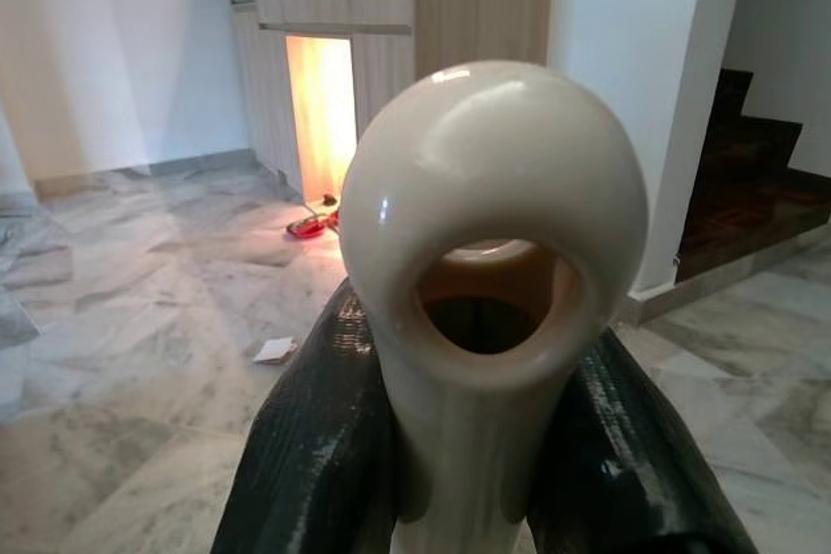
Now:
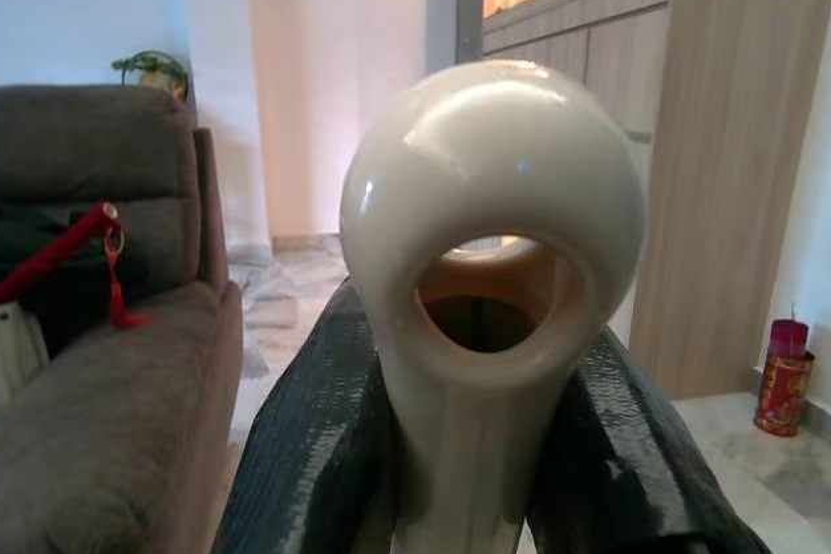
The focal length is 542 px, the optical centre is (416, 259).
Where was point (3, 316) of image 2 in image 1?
out of view
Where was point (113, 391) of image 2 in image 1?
out of view
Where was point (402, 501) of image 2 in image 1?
on the gripper
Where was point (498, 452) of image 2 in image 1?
on the gripper
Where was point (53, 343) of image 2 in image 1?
out of view
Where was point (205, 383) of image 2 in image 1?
out of view
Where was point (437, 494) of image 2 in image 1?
on the gripper
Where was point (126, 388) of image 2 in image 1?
out of view
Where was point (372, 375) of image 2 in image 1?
on the gripper
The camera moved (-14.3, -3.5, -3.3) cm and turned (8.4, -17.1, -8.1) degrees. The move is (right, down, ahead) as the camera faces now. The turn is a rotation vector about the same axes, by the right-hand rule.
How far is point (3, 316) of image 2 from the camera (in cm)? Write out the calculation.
Match in image 1: out of view, so can't triangulate
Depth ~ 79.2 cm
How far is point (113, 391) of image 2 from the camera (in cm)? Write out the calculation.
Match in image 1: out of view, so can't triangulate
Depth ~ 76.1 cm
